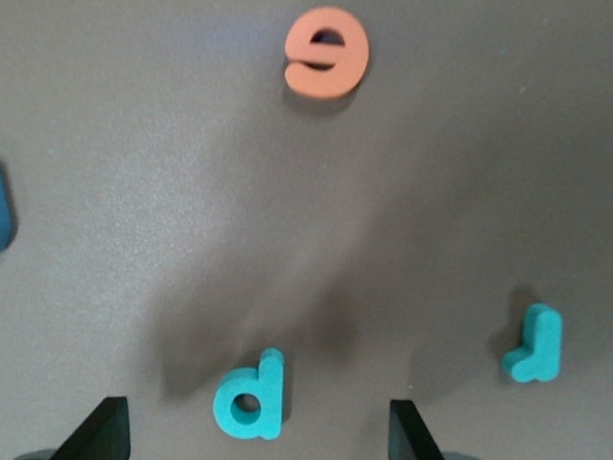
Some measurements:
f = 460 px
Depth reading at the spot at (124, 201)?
6.1 inches
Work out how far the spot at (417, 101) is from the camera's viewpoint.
5.9 inches
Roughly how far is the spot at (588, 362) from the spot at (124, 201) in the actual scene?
6.8 inches
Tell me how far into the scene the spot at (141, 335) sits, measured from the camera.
6.4 inches
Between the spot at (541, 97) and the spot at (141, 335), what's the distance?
6.2 inches
